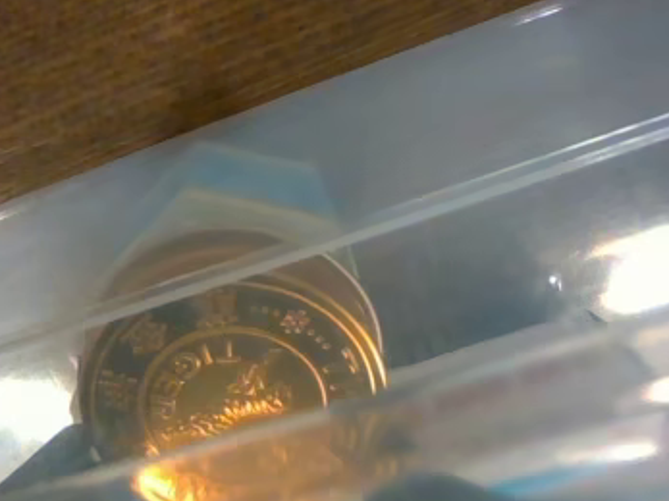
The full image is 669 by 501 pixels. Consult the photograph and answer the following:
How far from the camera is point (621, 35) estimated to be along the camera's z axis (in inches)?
4.78

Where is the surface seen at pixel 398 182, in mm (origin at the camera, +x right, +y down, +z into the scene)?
(10, -11, 107)

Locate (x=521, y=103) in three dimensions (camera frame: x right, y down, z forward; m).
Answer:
(0.035, -0.028, 0.124)

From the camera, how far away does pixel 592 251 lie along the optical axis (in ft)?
0.40

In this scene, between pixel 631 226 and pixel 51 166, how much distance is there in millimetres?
109

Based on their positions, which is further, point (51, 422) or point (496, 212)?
point (51, 422)

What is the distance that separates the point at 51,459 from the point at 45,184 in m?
0.07

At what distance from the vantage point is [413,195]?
0.355 ft

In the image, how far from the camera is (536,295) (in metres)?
0.12

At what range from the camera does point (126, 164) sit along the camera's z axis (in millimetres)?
119

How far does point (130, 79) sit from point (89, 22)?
0.040 feet

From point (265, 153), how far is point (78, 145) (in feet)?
0.14

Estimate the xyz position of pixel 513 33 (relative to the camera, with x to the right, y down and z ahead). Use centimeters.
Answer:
(3.2, -3.9, 11.8)

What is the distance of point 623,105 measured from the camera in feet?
0.42

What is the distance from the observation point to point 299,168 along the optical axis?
103 millimetres

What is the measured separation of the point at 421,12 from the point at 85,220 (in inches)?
2.99

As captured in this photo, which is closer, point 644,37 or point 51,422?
point 644,37

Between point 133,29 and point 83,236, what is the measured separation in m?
0.04

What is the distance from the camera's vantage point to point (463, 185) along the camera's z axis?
110 mm

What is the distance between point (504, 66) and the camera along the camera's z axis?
0.12m
